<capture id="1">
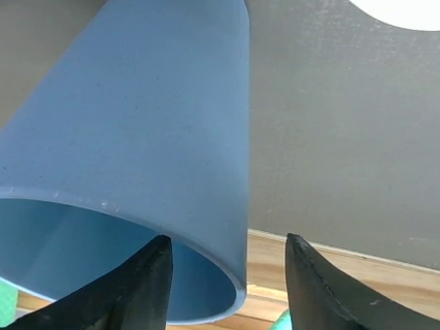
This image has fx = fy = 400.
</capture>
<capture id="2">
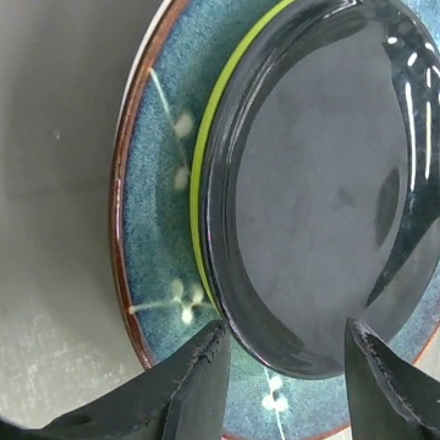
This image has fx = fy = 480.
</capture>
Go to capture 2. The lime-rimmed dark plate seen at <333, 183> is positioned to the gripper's right.
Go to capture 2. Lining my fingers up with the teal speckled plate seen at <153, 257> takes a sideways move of 0.041 m to the left.
